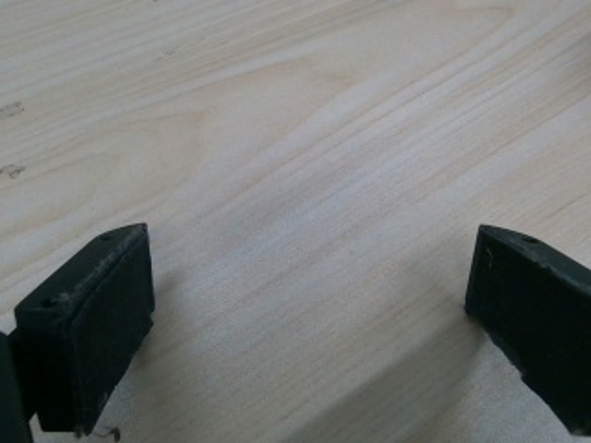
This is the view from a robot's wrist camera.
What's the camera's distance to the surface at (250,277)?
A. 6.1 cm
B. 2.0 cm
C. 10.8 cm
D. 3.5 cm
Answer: C
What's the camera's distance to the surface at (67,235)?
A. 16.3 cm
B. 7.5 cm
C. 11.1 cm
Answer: C
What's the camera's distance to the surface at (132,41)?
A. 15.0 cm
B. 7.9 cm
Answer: A
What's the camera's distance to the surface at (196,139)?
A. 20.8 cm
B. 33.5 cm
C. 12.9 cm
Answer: C
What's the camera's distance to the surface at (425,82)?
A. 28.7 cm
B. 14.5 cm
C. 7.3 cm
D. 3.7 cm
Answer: B
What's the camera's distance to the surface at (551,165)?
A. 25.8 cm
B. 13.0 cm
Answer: B
